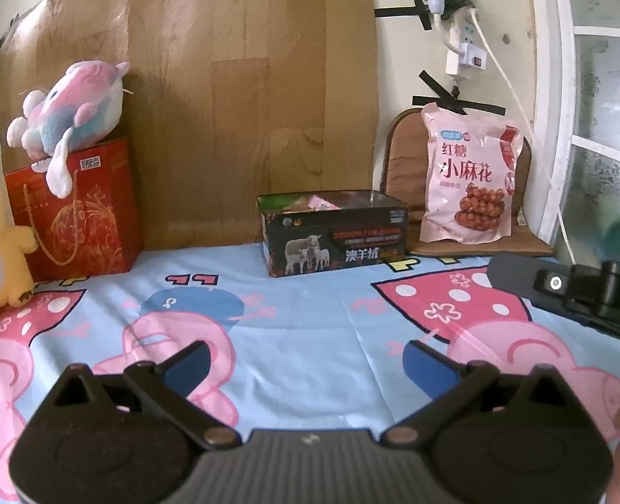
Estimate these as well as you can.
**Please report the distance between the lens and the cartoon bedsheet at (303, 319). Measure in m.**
0.309

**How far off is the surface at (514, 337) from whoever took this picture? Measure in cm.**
26.7

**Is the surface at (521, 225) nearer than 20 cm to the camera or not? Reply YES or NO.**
NO

